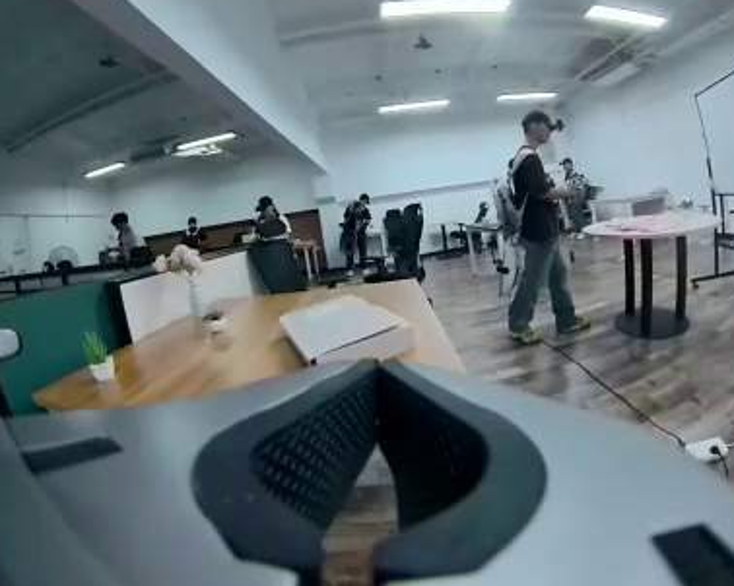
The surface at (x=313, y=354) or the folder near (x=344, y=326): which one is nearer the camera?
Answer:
surface at (x=313, y=354)
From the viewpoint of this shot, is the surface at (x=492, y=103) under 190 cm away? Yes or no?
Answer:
no
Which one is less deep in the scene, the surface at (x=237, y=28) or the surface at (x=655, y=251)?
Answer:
surface at (x=237, y=28)
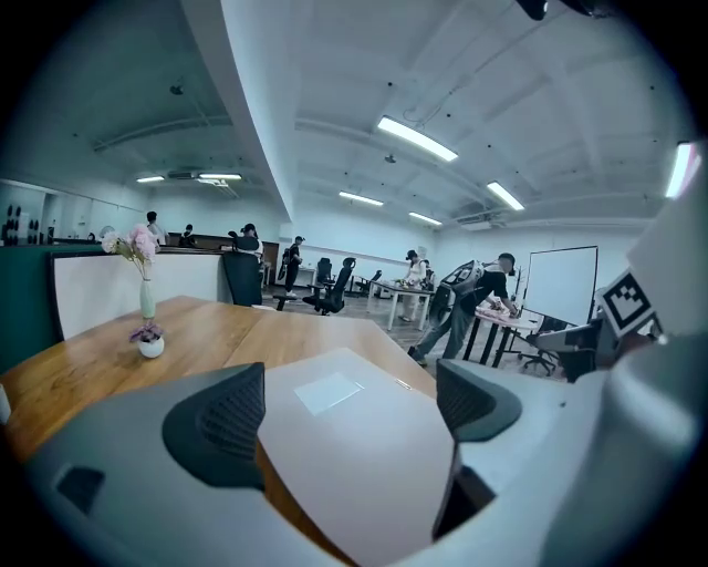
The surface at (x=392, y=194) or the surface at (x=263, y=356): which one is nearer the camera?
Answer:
surface at (x=263, y=356)
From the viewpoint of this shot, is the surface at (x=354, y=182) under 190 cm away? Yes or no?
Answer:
no
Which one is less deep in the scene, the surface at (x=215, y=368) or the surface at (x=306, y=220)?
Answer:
surface at (x=215, y=368)
